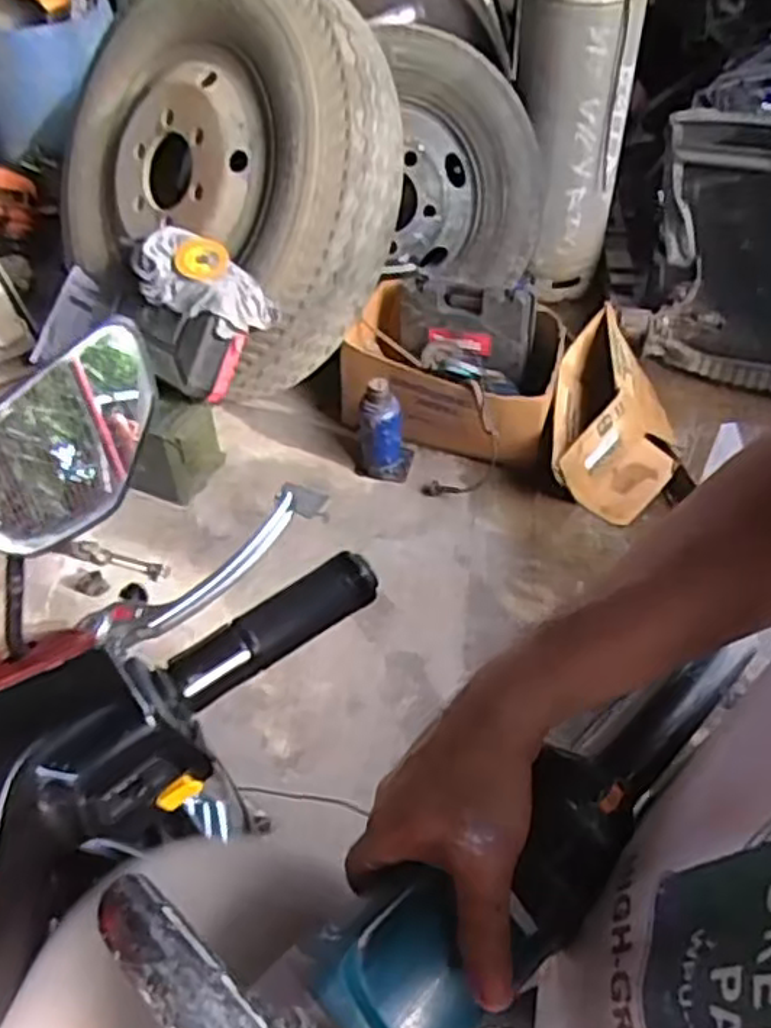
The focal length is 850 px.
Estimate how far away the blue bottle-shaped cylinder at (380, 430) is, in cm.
194.4
